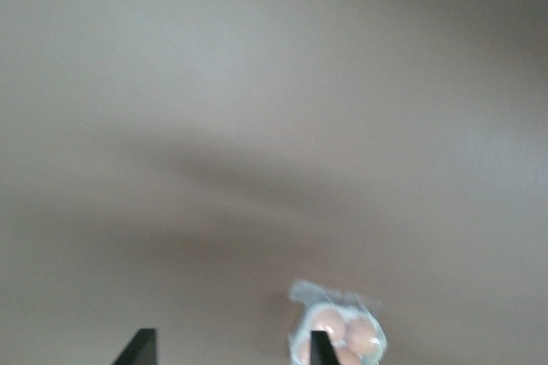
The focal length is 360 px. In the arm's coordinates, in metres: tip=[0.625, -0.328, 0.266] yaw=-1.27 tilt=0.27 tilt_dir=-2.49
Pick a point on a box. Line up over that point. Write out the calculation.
Box: pixel (345, 326)
Where the gripper would land: (224, 183)
Offset right in the image: about 0.143 m
Offset up in the image: about -0.177 m
Image right, in the arm's axes = (cos(yaw), sin(yaw)) = (cos(-1.27), sin(-1.27)) = (0.296, -0.955)
Image up, in the arm's axes = (-sin(yaw), cos(yaw)) = (0.955, 0.296)
Move = offset right * image right + offset up * image up = 0.143 * (0.296, -0.955) + (-0.177) * (0.955, 0.296) = (-0.127, -0.189) m
Target = tip + move = (0.625, -0.328) + (-0.127, -0.189) = (0.498, -0.517) m
Length of the move = sqrt((-0.127)^2 + (-0.189)^2) = 0.228 m
Lined up before moving (within 0.02 m)? 0.228 >= 0.02, so no
